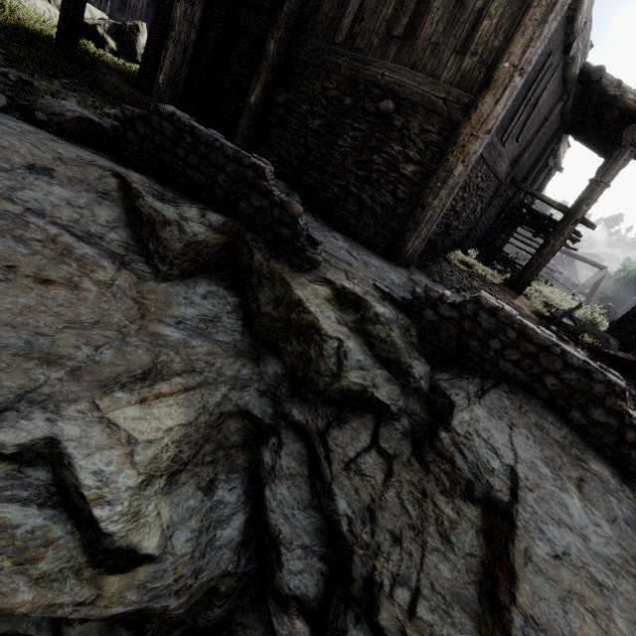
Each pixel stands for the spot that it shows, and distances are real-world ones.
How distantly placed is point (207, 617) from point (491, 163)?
29.9 ft

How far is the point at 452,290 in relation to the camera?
6.62 meters

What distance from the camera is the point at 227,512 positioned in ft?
11.1

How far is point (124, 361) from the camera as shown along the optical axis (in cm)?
288

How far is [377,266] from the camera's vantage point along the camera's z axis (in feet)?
17.7

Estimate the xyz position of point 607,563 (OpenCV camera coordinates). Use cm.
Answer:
(268, 228, 295)

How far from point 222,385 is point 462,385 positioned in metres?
2.86

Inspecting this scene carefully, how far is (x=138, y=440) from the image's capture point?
266 cm

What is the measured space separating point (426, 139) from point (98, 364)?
6066 mm

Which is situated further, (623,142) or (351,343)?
(623,142)

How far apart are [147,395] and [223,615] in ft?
8.37

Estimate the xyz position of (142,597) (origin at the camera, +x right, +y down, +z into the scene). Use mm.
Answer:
(-1410, 2249, 2557)

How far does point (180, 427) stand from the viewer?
9.81 ft

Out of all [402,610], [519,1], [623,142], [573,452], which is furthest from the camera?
[623,142]

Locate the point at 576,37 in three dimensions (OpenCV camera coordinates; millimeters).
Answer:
(5110, -5542, 6277)

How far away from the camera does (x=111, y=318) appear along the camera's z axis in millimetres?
2973

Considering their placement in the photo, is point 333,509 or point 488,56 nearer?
point 333,509

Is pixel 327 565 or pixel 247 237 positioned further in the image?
pixel 247 237

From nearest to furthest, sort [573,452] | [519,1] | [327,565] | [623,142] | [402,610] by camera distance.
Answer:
[402,610] → [327,565] → [573,452] → [519,1] → [623,142]

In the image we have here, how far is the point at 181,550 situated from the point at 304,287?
2.85m

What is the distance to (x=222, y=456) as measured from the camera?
357 centimetres

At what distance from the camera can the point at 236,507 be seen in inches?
137

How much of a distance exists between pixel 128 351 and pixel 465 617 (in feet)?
12.6
